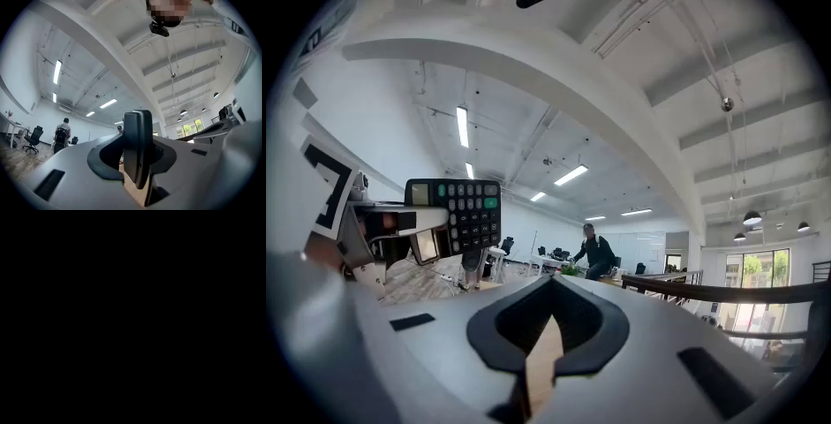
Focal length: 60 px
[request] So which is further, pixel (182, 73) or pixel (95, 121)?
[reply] Checking pixel (182, 73) against pixel (95, 121), the farther from the camera turns out to be pixel (95, 121).
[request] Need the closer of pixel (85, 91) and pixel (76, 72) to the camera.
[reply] In the depth comparison of pixel (85, 91) and pixel (76, 72), the closer one is pixel (76, 72).
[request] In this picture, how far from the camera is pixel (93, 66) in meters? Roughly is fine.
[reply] The scene depth at pixel (93, 66) is 2.0 metres.
